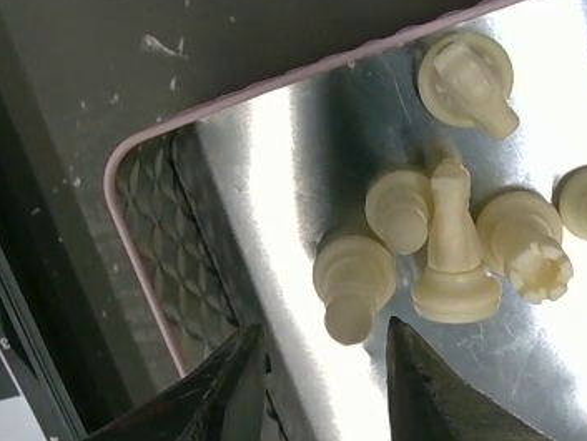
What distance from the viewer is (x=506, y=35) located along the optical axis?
0.170 meters

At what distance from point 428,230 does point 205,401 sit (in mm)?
91

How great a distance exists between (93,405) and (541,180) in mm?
158

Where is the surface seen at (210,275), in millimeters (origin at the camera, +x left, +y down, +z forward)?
(24, 16, 195)

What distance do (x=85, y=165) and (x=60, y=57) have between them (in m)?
0.032

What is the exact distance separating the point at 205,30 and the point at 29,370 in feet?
0.371

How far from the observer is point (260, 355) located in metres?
0.127

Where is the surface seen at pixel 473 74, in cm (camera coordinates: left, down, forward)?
(-3.7, -3.0, 13.4)

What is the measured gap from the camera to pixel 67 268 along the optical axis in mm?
212

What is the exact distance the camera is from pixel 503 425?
0.284 ft

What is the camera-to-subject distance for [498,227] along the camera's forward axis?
6.81 inches

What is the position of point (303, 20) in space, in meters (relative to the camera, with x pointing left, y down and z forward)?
(-0.003, -0.055, 0.181)

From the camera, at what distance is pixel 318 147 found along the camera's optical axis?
0.187 meters

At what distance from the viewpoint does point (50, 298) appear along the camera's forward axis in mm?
216

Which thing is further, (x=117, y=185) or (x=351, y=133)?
(x=351, y=133)

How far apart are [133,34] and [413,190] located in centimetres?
9.0

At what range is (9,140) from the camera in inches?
8.01

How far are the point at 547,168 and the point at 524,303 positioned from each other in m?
0.041

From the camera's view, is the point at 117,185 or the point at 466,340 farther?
the point at 466,340

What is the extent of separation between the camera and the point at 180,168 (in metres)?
0.194

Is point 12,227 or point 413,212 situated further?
point 12,227

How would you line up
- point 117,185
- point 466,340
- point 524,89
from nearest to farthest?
point 117,185 < point 524,89 < point 466,340

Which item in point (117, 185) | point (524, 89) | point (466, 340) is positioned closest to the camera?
point (117, 185)
